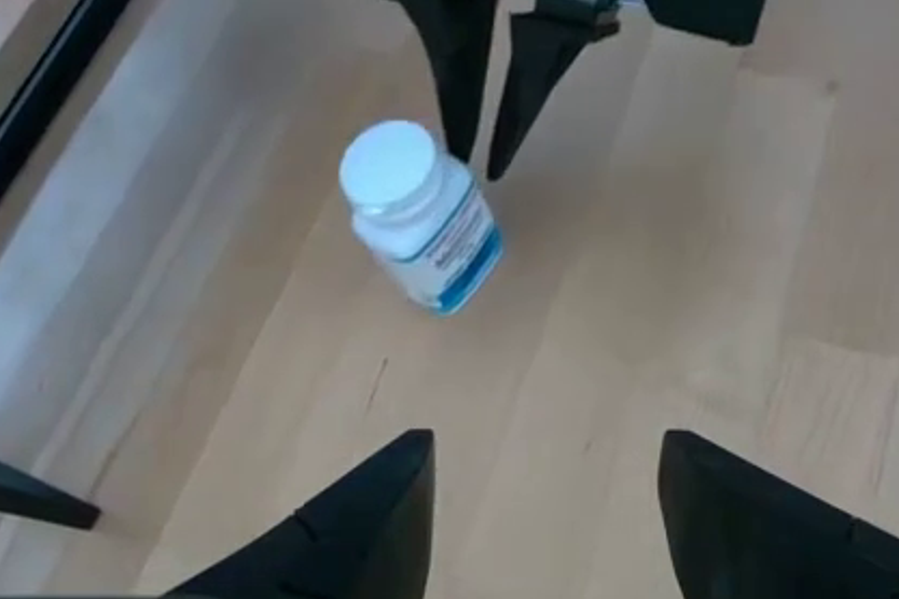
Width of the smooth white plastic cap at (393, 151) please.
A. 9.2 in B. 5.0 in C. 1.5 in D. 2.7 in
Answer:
C
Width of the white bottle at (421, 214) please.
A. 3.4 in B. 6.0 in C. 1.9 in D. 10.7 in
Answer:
C
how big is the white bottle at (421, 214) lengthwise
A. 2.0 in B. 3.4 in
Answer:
B
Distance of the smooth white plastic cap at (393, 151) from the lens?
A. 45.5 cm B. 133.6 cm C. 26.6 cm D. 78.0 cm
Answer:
C
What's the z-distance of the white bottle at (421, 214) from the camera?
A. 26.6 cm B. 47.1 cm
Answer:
A
